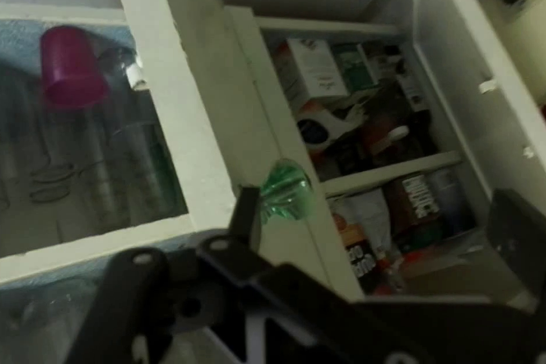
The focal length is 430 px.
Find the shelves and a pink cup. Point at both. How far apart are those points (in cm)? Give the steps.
Shelves: pixel (390, 172), depth ~ 76.4 cm
Pink cup: pixel (71, 69), depth ~ 51.5 cm
Gap in the image plane ~ 46.3 cm
Depth gap = 76.4 - 51.5 = 24.9 cm
Straight-line distance = sqrt(gap in the image plane**2 + depth gap**2) = sqrt(46.3**2 + 24.9**2) = 52.6 cm
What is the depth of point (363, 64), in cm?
89.4
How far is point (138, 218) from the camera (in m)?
0.75
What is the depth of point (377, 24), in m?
0.96
